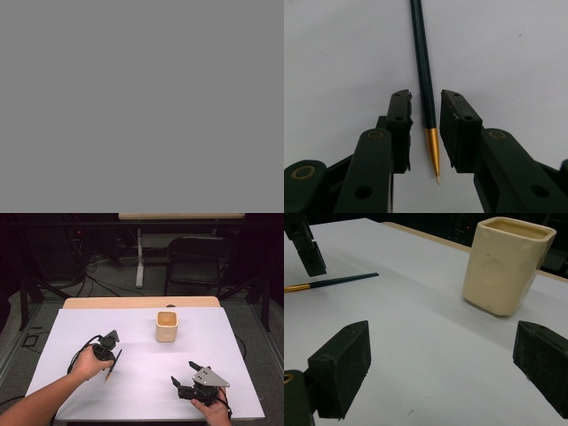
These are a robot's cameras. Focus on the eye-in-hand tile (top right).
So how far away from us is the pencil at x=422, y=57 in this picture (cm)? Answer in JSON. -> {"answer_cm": 11.7}
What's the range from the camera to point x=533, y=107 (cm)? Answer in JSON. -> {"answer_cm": 13.7}
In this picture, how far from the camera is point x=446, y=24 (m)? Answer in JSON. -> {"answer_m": 0.117}
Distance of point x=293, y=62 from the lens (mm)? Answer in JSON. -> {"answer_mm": 113}
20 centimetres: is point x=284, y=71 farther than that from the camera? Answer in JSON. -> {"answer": false}
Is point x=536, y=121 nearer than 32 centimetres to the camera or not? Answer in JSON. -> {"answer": true}
